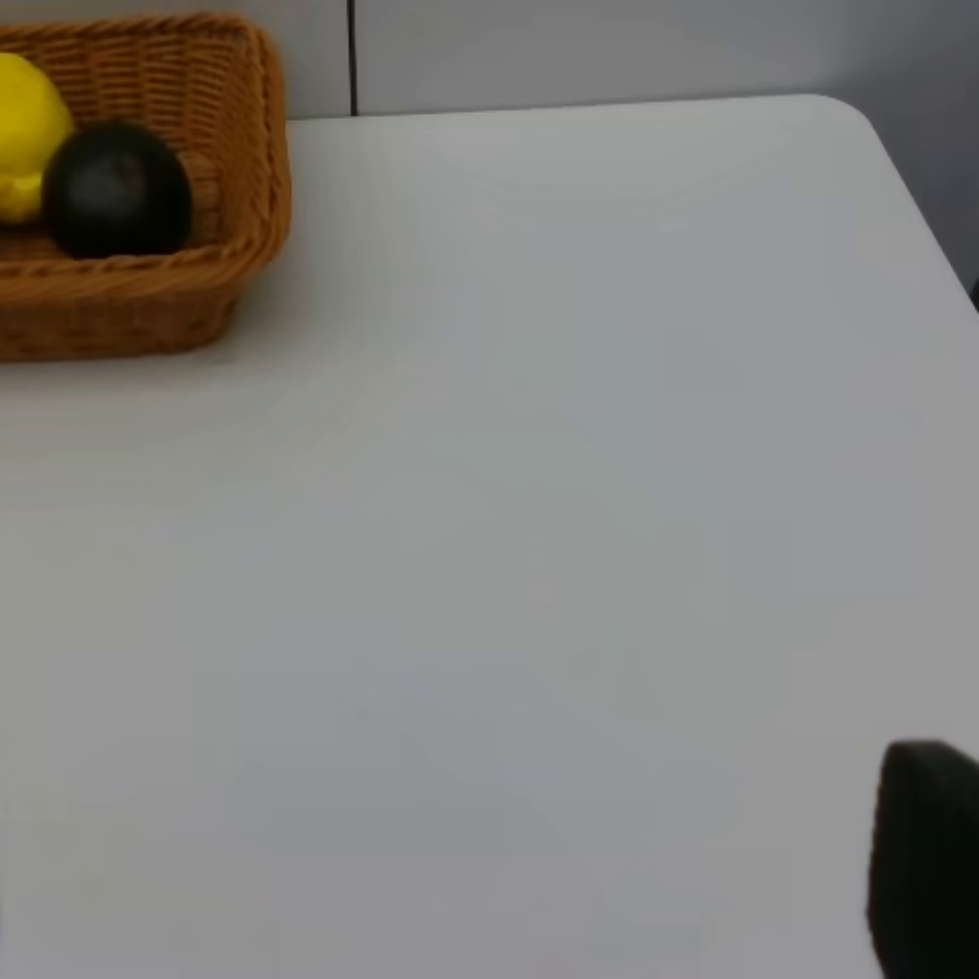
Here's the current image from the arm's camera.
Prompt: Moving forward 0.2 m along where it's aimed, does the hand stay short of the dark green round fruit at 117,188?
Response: yep

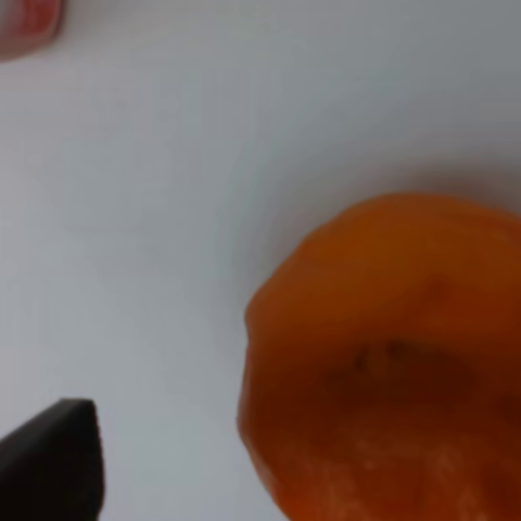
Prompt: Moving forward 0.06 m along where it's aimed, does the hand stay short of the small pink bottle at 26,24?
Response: nope

